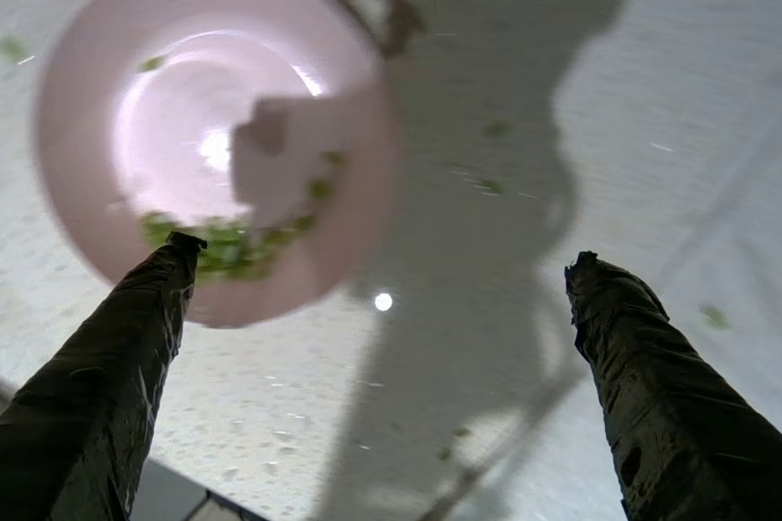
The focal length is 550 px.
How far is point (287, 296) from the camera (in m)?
0.244
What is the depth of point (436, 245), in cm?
24.8
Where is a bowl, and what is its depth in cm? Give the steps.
Position in the image: (212, 105)
Edges: (38, 163), (396, 163)
Apparent size = 396 − 38 = 358 px
Actual size ≈ 13.6 cm
Depth = focal length × actual size / apparent size = 550 × 13.6 / 358 = 20.9 cm
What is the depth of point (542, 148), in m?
0.232
